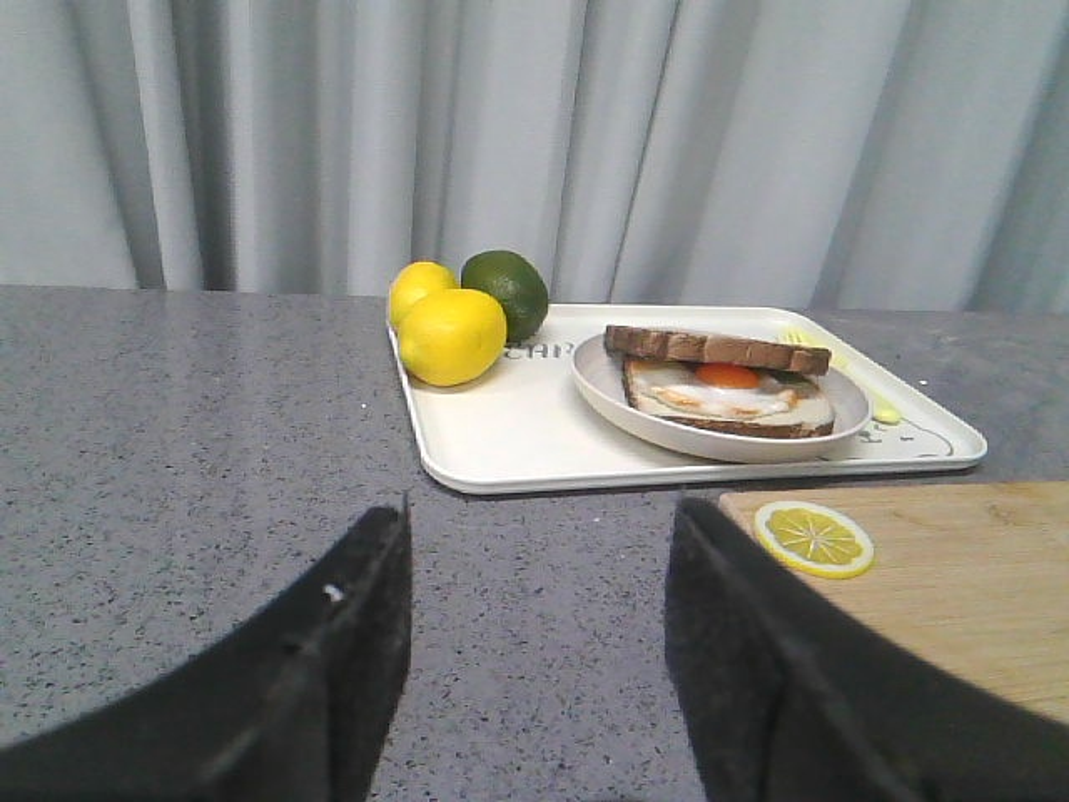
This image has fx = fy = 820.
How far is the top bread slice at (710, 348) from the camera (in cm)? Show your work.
Real span ≈ 14.9 cm
Edge pixels: (603, 338), (829, 361)
Span in pixels = √((829 - 603)² + (361 - 338)²) = 227 px
Distance from the camera = focal length × real span / span in pixels = 820 × 14.9 / 227 = 53.8 cm
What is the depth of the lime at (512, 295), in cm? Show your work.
Real span ≈ 7.3 cm
Edge pixels: (480, 254), (538, 327)
Span in pixels = √((538 - 480)² + (327 - 254)²) = 93 px
Distance from the camera = focal length × real span / span in pixels = 820 × 7.3 / 93 = 64.4 cm
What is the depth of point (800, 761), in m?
0.075
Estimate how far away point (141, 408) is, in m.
0.495
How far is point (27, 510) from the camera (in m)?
0.396
